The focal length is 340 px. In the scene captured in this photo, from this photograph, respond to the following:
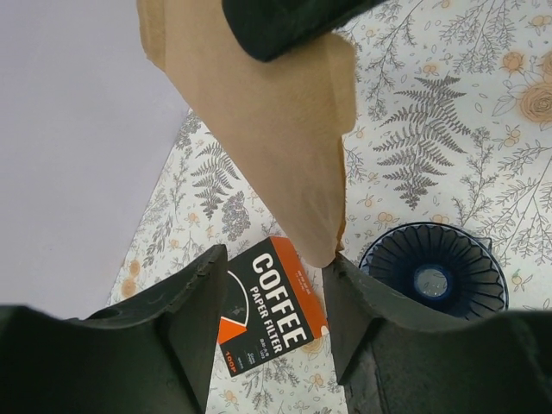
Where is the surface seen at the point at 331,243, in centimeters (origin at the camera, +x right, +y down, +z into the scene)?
(2.0, 1.2, 12.4)

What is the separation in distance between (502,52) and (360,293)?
0.397 m

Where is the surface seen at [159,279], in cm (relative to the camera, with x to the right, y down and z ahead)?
(-20.1, 11.9, 57.0)

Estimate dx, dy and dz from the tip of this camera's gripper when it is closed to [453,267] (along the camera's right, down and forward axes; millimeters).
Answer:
(141, 26, 115)

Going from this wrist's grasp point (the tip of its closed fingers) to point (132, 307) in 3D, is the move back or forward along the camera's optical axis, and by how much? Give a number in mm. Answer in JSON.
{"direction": "back", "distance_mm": 70}

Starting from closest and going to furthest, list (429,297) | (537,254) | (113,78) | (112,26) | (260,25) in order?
(260,25) → (429,297) → (537,254) → (112,26) → (113,78)

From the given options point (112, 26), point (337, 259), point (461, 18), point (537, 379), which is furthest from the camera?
point (112, 26)

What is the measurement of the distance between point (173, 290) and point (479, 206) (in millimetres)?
358

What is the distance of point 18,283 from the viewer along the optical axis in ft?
1.597

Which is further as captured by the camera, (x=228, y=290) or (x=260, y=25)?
(x=228, y=290)

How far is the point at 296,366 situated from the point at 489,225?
0.931 ft

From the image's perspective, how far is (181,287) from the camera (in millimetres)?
94

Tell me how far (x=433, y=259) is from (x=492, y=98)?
0.204 metres

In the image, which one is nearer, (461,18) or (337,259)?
(337,259)

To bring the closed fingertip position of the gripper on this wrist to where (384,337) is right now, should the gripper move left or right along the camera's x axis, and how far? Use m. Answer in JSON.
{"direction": "right", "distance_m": 0.023}

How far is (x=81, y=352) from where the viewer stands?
0.046 meters

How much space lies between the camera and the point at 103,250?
0.576 metres

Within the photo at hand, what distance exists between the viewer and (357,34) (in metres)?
0.442

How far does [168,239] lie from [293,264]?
255mm

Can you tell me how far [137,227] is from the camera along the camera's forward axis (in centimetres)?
61.1

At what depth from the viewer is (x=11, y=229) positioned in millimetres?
448

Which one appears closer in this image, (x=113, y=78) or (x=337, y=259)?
(x=337, y=259)

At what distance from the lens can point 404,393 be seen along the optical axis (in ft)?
0.201

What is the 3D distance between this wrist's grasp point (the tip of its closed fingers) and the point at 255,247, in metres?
0.268

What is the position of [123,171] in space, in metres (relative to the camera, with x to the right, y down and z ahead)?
(-0.247, -0.063, 0.539)

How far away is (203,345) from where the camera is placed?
10.7cm
